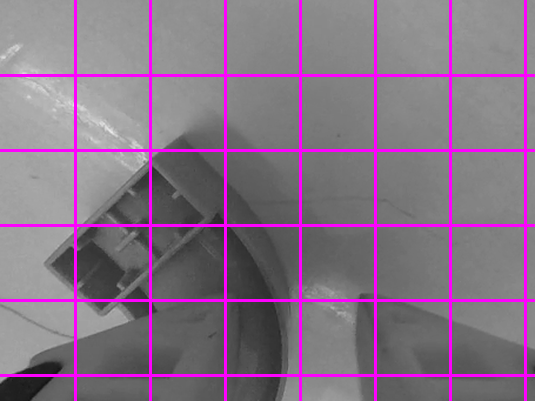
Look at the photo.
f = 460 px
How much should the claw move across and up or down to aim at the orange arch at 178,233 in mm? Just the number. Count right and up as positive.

(-23, 19)

